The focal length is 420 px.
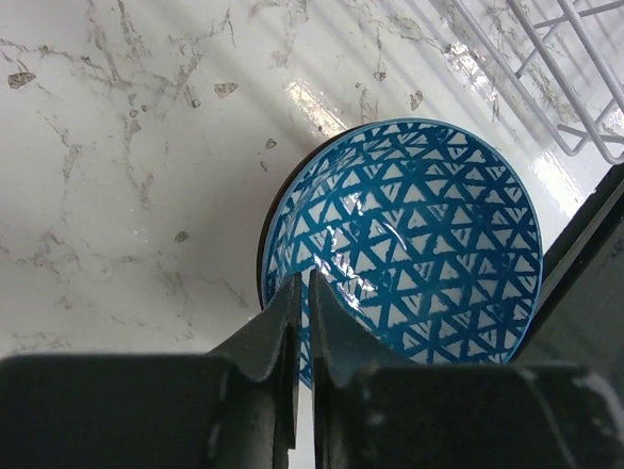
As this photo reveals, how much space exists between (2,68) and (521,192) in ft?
0.722

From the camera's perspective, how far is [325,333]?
9.0 cm

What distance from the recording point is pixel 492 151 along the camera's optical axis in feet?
0.539

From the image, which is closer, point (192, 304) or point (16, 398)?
point (16, 398)

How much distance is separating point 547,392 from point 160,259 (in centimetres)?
19.2

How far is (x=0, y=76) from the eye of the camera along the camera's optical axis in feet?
0.557

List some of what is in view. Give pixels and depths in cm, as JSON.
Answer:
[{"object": "dish rack", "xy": [591, 79], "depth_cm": 26.5}, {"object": "blue triangle-patterned bowl", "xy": [421, 240], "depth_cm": 20.5}]

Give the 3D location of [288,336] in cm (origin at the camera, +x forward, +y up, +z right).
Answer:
(9.1, -2.2, -0.5)

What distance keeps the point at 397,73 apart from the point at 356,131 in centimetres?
9.3

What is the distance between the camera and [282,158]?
21.2cm

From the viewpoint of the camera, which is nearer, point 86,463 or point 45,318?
point 86,463

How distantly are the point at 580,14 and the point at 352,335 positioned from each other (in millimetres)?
277

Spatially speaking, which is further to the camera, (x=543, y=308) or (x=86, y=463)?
(x=543, y=308)

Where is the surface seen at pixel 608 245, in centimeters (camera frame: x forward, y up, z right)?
(29.4, -0.8, 21.0)

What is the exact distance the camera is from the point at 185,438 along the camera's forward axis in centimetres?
3.1

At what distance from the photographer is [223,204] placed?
206 millimetres

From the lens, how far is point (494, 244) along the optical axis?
18.6 cm

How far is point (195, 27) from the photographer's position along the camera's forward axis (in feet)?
0.621
